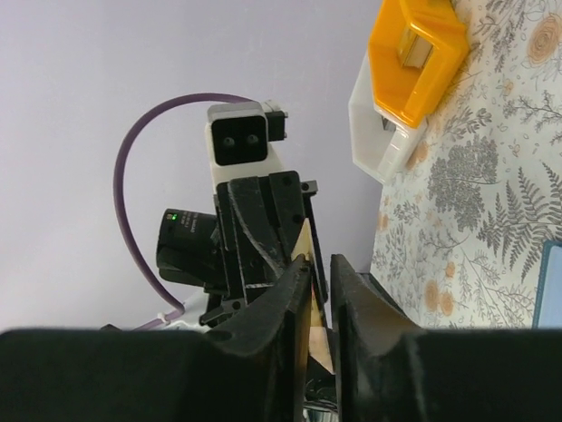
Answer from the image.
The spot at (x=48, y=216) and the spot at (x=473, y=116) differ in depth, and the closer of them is the spot at (x=473, y=116).
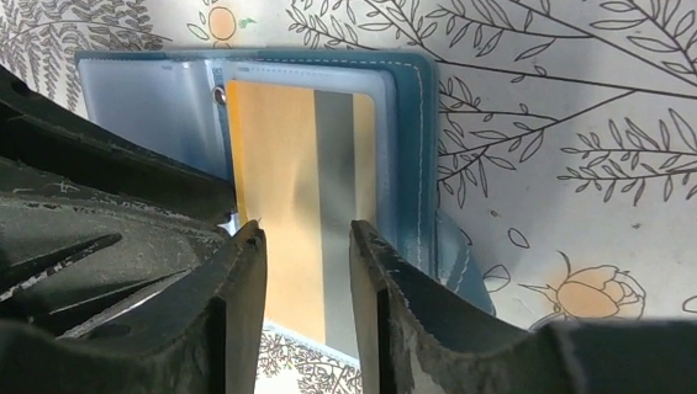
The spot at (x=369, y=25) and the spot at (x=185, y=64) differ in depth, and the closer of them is the spot at (x=369, y=25).
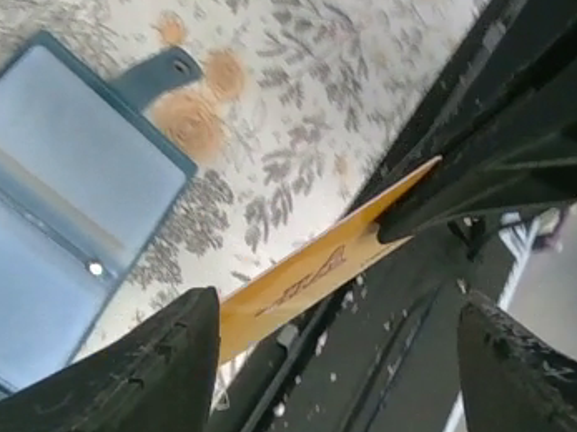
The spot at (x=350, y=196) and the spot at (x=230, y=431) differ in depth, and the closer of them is the spot at (x=230, y=431).
